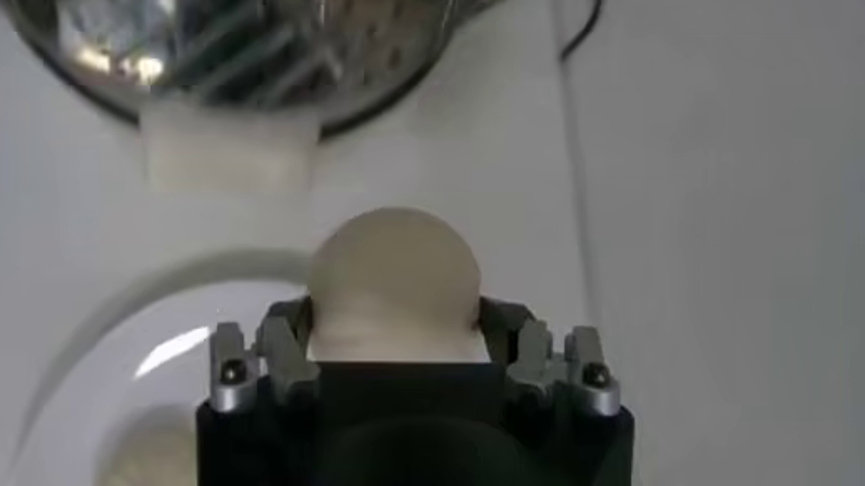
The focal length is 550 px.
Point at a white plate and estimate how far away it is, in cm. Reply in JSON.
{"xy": [139, 376], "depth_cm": 43.0}
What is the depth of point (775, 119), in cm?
50.6
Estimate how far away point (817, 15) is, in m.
0.531
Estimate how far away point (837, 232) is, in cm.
49.0
